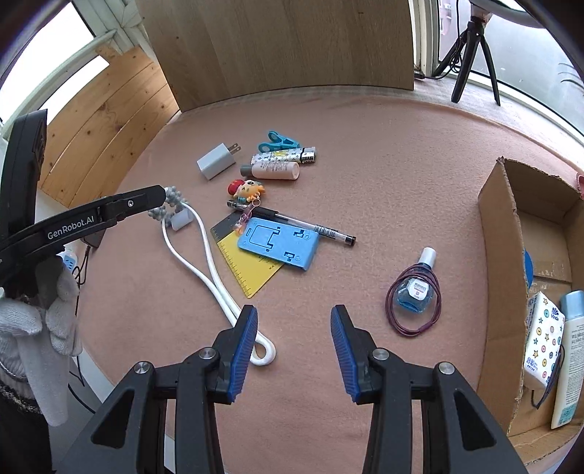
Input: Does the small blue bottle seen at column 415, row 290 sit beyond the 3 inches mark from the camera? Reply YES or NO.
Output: YES
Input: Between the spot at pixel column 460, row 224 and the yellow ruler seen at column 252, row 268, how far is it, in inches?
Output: It's about 8.2 inches.
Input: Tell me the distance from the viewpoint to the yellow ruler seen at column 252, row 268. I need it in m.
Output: 0.212 metres.
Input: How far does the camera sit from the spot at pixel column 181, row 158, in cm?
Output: 33.8 centimetres or so.
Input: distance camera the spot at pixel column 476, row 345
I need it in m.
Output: About 0.130 metres.
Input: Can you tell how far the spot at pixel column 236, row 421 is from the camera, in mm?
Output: It's 155 millimetres away.
